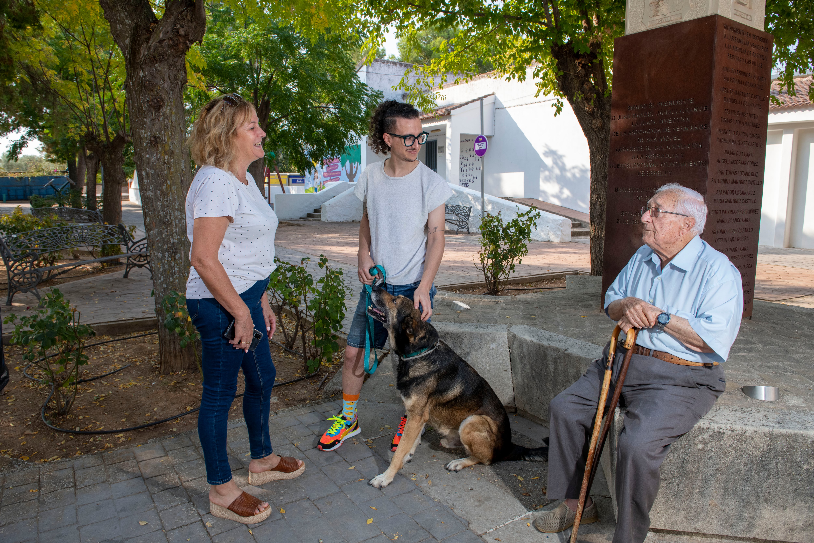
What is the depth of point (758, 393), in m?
2.82
